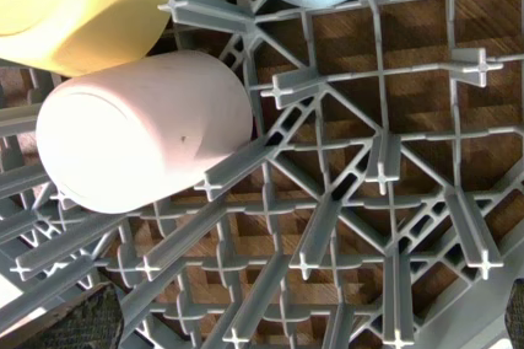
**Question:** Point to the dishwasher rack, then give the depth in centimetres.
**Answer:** (416,186), 24.2 cm

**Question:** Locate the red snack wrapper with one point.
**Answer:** This image doesn't seem to have a red snack wrapper in it.

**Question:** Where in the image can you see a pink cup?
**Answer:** (145,124)

